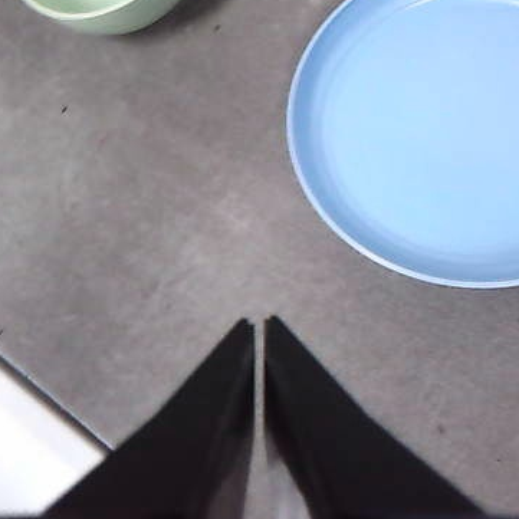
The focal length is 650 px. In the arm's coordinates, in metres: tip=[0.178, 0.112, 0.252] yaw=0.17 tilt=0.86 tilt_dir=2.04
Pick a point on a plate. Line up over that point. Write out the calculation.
Plate: at (488, 115)
Where the gripper would land: (404, 435)
Offset right in the image ≈ 0.063 m
Offset up in the image ≈ 0.166 m
Image right, in the arm's axes = (cos(yaw), sin(yaw)) = (cos(0.17), sin(0.17)) = (0.986, 0.169)
Image up, in the arm's axes = (-sin(yaw), cos(yaw)) = (-0.169, 0.986)
Move = offset right · image right + offset up · image up = 0.063 · (0.986, 0.169) + 0.166 · (-0.169, 0.986) = (0.034, 0.174) m
New position = tip + move = (0.178, 0.112) + (0.034, 0.174) = (0.212, 0.286) m
Length of the move = √(0.034² + 0.174²) = 0.177 m
Lined up before moving (within 0.02 m)? 0.177 ≥ 0.02, so no
